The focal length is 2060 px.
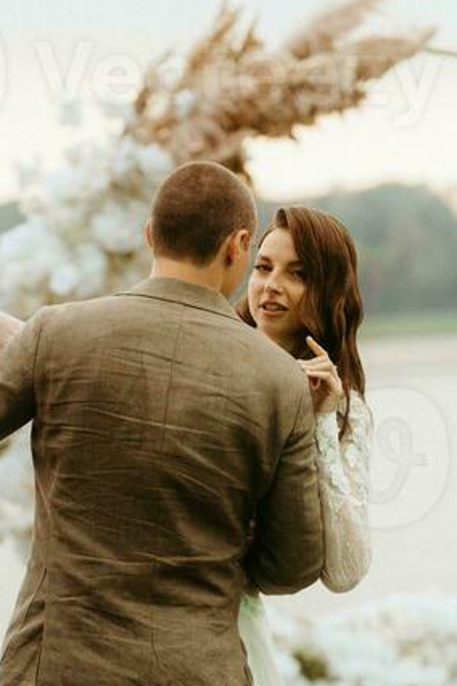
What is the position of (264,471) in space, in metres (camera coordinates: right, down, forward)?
(0.04, 0.14, 2.32)

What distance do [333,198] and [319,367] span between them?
6.15 metres

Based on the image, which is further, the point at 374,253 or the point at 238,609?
the point at 374,253

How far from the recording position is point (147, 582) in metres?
2.30

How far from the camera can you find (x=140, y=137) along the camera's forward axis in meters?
5.84

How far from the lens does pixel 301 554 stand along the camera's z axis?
7.82ft

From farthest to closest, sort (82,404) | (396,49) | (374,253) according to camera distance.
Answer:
(374,253)
(396,49)
(82,404)

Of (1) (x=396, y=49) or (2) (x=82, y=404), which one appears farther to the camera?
(1) (x=396, y=49)

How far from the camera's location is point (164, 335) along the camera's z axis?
229 cm

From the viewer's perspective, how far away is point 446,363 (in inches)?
374

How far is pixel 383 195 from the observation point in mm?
8596

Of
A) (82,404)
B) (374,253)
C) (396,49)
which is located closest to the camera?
(82,404)

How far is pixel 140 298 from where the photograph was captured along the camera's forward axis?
7.62 feet

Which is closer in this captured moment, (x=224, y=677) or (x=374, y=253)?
(x=224, y=677)

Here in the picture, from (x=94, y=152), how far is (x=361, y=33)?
0.84 metres

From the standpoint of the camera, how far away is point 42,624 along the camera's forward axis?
233 centimetres

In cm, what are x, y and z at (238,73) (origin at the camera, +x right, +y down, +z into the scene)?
(3, -75, 579)

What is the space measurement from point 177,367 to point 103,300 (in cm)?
13

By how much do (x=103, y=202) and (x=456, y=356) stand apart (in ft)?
12.8

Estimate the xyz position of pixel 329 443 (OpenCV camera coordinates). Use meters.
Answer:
(0.12, 0.12, 2.48)

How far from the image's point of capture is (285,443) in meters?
2.34

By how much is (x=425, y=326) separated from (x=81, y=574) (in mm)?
7014

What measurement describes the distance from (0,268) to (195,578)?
359 cm
